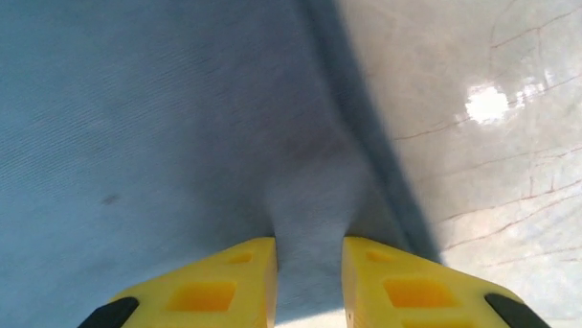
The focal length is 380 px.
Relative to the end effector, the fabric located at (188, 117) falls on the left.
